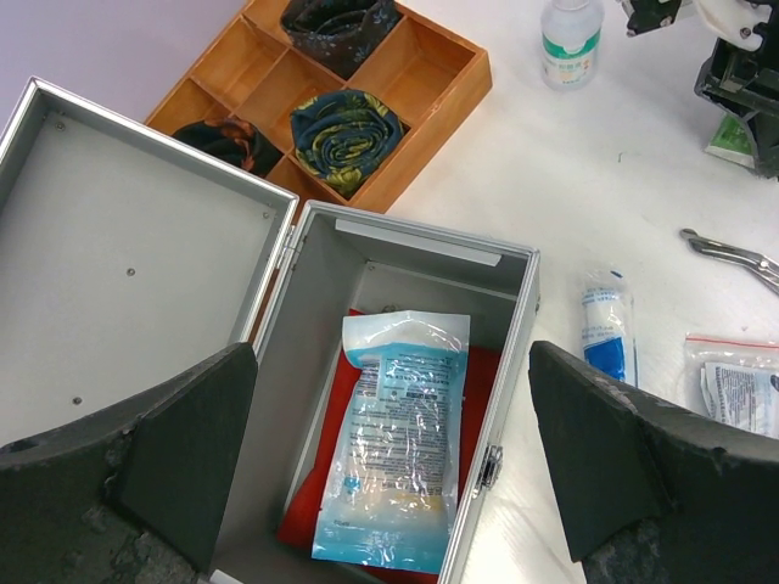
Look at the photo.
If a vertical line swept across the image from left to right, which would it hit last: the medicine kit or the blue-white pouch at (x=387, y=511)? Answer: The blue-white pouch.
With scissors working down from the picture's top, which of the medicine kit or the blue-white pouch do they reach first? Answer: The medicine kit.
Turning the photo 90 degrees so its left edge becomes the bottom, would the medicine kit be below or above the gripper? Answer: Below.
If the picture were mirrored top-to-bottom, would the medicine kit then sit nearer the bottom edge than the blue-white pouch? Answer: Yes.
